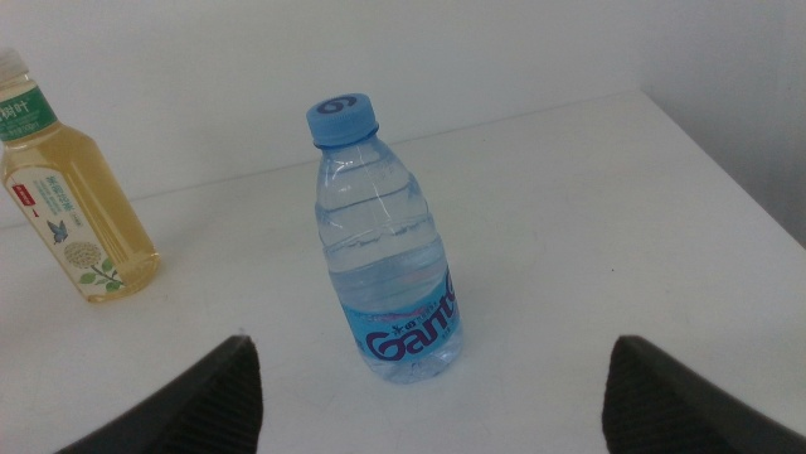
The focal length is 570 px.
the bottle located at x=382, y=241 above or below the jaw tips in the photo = above
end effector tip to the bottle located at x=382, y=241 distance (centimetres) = 16.8
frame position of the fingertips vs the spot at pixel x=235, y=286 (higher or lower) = lower
